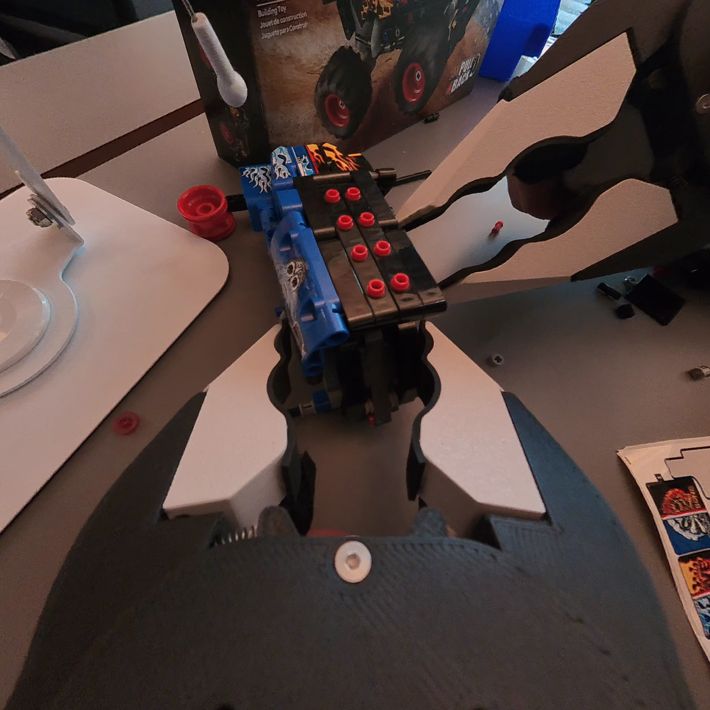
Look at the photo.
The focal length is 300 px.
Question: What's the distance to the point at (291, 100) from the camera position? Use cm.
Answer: 18.8 centimetres.

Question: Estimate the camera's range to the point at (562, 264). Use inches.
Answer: 4.9 inches.

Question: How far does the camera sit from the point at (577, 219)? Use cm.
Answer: 12.1 centimetres.

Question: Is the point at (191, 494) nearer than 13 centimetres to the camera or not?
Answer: Yes.

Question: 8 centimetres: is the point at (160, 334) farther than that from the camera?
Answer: Yes.

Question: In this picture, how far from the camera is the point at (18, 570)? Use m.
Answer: 0.126 metres.

